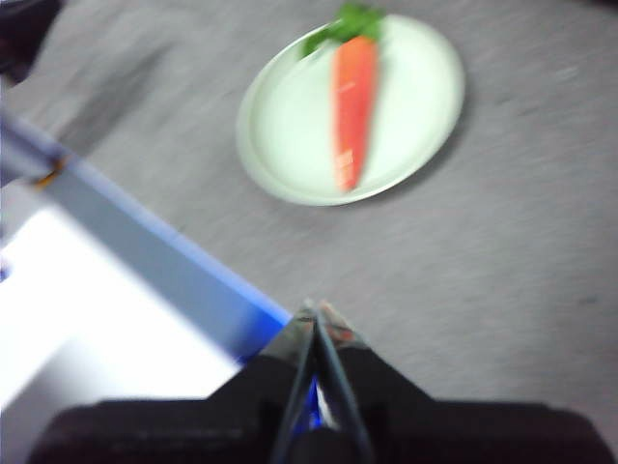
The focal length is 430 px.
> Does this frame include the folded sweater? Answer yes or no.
No.
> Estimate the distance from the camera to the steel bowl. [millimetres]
I don't see a steel bowl.
> What's the depth to the carrot (millimetres)?
Approx. 385 mm.
